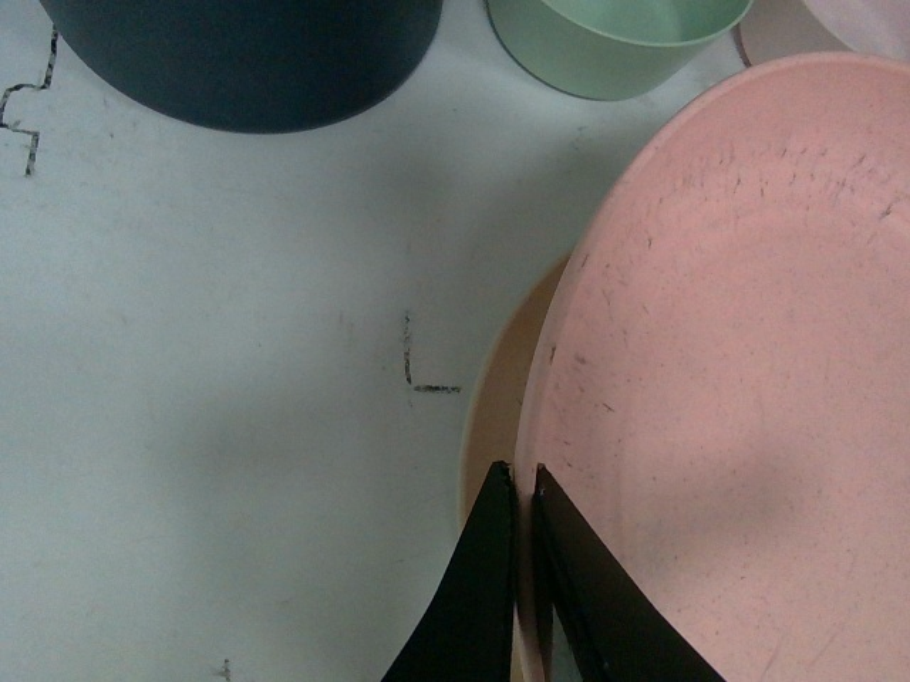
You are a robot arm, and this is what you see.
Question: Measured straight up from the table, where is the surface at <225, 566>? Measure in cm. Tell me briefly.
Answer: It's 0.0cm up.

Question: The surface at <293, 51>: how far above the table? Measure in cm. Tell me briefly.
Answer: Its height is 4.6cm.

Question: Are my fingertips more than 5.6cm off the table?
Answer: yes

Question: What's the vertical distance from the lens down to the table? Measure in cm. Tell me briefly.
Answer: It's 19.5cm up.

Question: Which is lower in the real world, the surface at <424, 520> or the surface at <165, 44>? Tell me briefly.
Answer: The surface at <424, 520> is lower.

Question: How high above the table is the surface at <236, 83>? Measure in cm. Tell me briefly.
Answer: It's 3.3cm up.

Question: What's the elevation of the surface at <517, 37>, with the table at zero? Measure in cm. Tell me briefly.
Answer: Its height is 1.5cm.

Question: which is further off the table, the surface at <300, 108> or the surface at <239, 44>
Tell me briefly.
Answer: It's the surface at <239, 44>.

